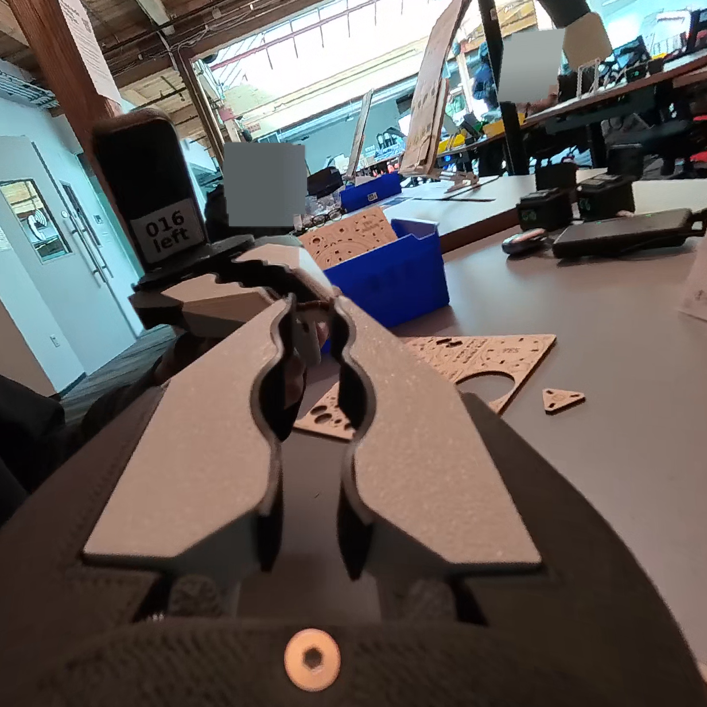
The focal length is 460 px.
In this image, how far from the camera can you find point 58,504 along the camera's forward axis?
0.222 ft

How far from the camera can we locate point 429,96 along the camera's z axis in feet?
4.15

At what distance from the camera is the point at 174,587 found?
5.9cm

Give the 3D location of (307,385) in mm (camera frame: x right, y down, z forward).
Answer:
(-57, 35, 519)

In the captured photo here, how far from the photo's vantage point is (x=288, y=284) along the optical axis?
0.613 feet

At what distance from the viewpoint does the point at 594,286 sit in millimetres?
503

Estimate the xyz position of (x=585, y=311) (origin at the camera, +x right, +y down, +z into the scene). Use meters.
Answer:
(0.213, -0.040, 0.456)

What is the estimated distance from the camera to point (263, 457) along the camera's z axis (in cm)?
7.8

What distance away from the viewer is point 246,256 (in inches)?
8.97

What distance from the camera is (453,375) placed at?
0.42m

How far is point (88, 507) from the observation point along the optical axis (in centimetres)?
6.8

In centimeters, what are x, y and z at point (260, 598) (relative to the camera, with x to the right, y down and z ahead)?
(-5.6, 14.0, 26.4)
